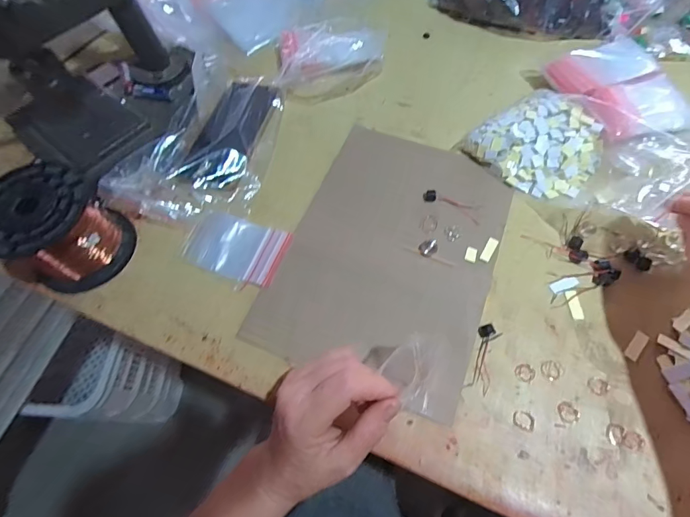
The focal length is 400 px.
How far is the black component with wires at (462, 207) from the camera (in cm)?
43.2
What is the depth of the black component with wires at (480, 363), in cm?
35.2
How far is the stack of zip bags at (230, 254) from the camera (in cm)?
41.1
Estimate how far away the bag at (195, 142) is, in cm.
46.6
